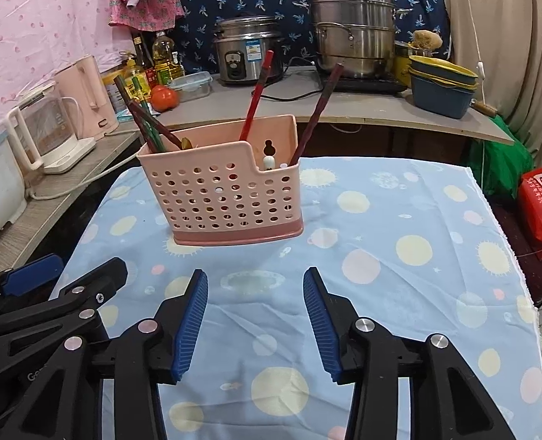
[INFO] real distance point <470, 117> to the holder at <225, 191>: 79.0cm
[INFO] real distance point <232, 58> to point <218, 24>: 15.4cm
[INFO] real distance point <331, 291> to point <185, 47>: 126.5cm
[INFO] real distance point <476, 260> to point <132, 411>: 38.7cm
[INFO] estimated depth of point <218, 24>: 71.2cm
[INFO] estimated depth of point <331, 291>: 27.9cm
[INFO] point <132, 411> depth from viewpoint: 4.2cm
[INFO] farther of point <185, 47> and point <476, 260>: Point <185, 47>
